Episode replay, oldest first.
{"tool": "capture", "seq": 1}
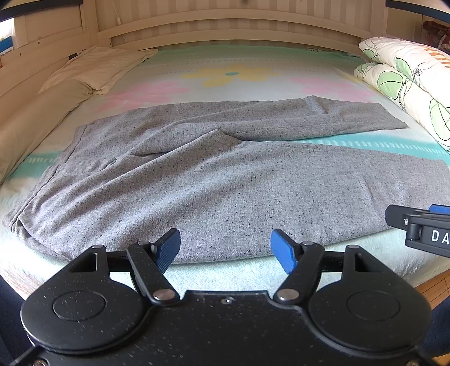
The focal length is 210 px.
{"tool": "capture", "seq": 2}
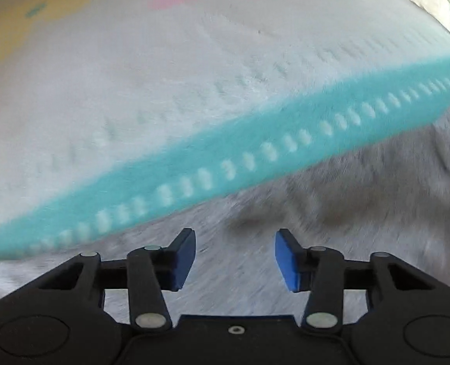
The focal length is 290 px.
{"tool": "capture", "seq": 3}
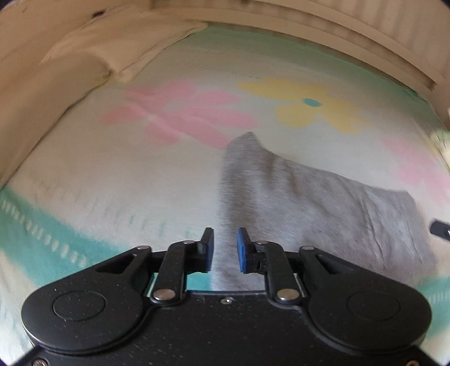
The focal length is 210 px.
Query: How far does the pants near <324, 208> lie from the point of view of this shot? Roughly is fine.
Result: 248 millimeters
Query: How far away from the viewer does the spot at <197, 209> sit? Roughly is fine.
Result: 230 millimeters
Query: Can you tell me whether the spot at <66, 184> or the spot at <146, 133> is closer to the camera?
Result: The spot at <66, 184>
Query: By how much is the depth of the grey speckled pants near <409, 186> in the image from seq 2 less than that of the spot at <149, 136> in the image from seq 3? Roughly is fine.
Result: 90 millimeters
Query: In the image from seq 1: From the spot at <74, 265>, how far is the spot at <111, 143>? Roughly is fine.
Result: 322 millimeters
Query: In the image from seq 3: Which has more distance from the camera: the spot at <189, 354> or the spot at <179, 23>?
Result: The spot at <179, 23>
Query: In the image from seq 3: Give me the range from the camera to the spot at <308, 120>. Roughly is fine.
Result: 371 millimeters
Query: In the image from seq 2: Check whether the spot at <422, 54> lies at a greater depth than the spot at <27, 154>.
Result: Yep
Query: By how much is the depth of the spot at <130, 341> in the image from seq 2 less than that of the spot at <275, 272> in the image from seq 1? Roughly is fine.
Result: 133 millimeters
